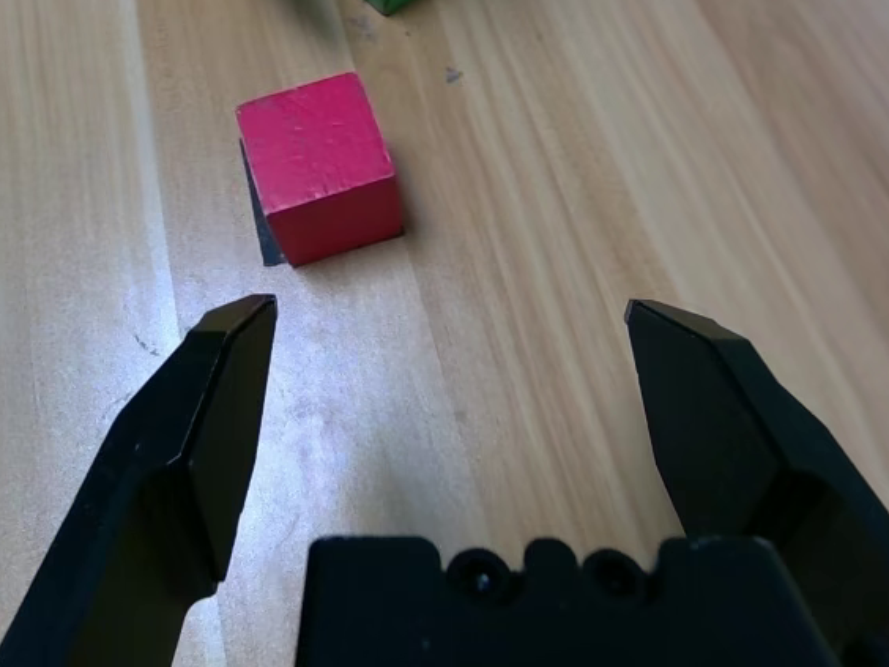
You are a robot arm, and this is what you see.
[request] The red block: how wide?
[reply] 0.040 m
